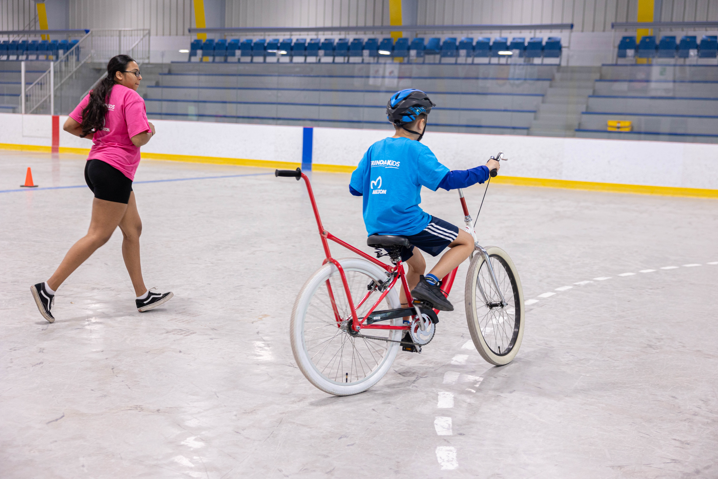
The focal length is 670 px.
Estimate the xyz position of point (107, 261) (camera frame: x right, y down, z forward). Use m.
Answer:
(-2.10, 0.18, 5.58)

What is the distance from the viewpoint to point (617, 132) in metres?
13.7

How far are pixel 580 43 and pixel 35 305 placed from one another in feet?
62.7

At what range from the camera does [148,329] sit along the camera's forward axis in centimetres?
384

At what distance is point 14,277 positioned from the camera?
15.8 ft

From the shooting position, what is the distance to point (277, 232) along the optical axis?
7.16m

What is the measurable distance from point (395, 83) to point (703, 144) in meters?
6.88

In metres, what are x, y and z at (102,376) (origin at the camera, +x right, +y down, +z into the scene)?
(-1.19, 0.63, 3.09)

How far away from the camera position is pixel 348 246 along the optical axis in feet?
9.70

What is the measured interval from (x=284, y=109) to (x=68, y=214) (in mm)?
9070

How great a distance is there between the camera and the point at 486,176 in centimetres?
285

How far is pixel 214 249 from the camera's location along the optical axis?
6152mm

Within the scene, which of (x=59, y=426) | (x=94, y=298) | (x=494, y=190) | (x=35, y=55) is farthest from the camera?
(x=35, y=55)

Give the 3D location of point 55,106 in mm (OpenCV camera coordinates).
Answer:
(-8278, -3621, 18250)

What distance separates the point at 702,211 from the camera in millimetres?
10258

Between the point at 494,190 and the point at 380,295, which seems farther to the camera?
the point at 494,190

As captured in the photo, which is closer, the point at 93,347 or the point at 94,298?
the point at 93,347

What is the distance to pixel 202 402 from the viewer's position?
2.84 m

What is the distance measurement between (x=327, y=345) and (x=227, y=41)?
20.4 m

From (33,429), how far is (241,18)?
24360 mm

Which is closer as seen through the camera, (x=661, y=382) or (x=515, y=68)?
(x=661, y=382)

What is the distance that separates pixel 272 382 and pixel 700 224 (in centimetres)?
761

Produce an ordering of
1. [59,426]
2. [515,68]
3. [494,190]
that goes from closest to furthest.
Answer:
[59,426] < [494,190] < [515,68]
